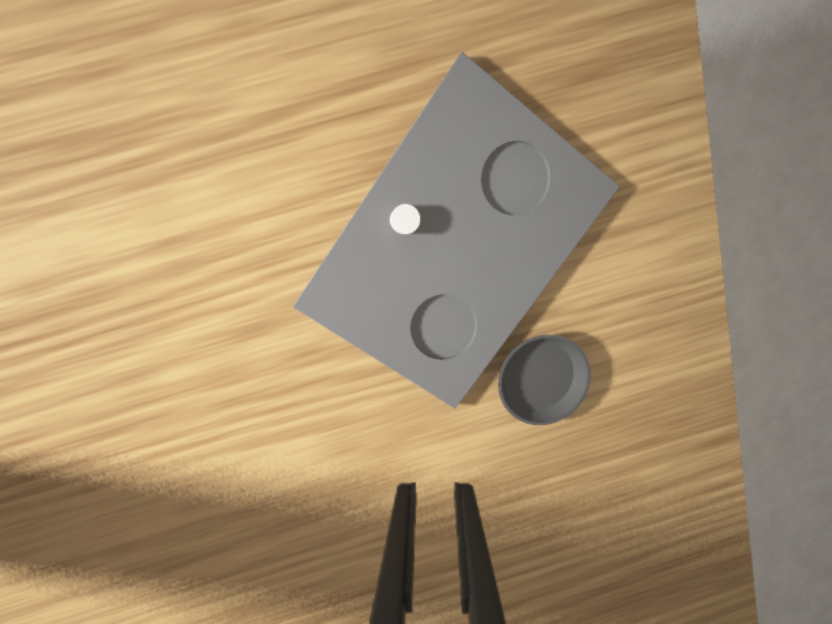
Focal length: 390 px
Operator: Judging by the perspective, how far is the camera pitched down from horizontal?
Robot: 77 degrees.
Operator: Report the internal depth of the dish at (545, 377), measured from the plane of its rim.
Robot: 10 mm.
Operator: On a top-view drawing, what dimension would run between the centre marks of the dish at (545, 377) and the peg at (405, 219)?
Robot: 153 mm.
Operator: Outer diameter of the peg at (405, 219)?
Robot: 18 mm.
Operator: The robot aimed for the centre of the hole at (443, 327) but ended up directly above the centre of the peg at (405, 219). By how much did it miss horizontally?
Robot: 78 mm.
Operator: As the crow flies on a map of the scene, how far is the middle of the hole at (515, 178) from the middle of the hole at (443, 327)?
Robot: 110 mm.
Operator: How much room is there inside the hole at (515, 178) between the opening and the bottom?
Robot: 4 mm.
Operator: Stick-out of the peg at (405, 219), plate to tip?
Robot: 12 mm.
